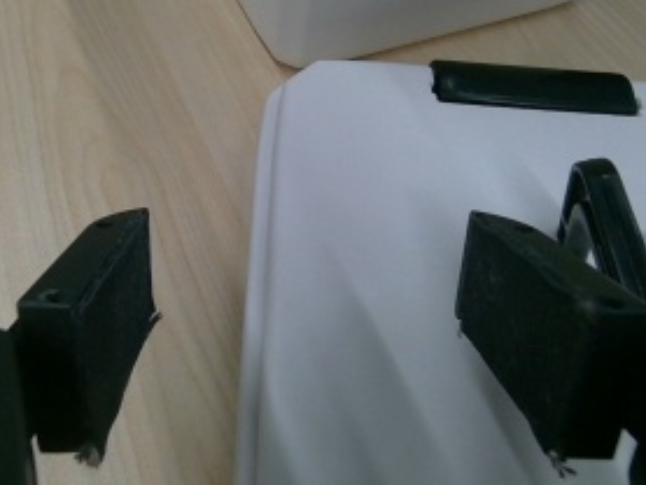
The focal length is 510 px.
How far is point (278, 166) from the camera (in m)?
0.153
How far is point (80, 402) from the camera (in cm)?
6.9
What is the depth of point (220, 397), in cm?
14.6
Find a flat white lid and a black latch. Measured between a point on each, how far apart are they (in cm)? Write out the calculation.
Flat white lid: pixel (369, 311), depth: about 13.2 cm
Black latch: pixel (532, 87), depth: about 16.7 cm
Gap in the image plane: about 9.1 cm
Depth gap = 16.7 - 13.2 = 3.5 cm
Total distance = sqrt(gap in the image plane^2 + depth gap^2) = sqrt(9.1^2 + 3.5^2) = 9.7 cm
